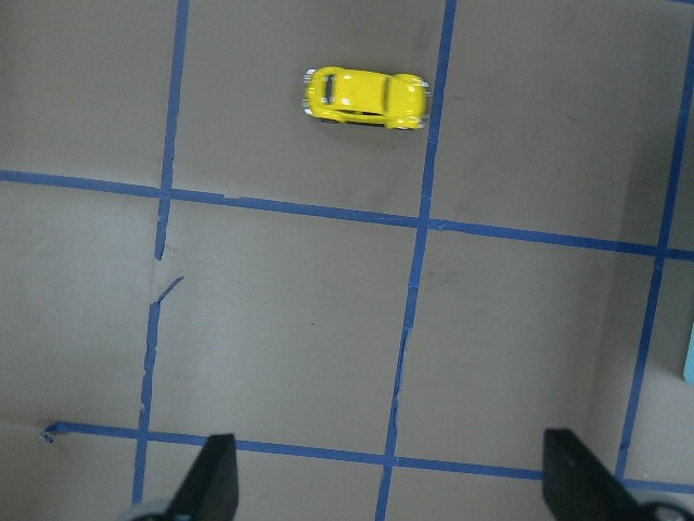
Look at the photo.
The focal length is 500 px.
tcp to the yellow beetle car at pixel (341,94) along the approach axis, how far Around 301 millimetres to go.
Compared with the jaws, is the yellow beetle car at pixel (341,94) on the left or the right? I'm going with left.
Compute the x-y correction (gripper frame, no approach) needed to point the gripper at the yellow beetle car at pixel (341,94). The gripper should go 20 millimetres left and 178 millimetres up.
